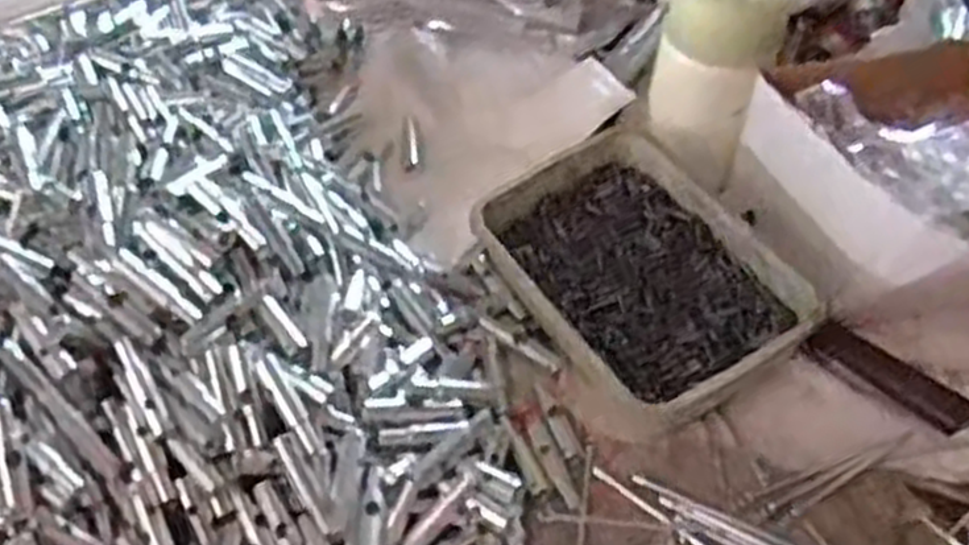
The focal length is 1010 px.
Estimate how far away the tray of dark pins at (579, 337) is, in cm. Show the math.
Opposite edges: (535, 170), (747, 384)
Real size ≈ 16.6 cm
Size in the image = √((747 - 535)² + (384 - 170)²) = 301 px
Distance from the camera = focal length · real size / size in the image = 1010 · 16.6 / 301 = 55.7 cm
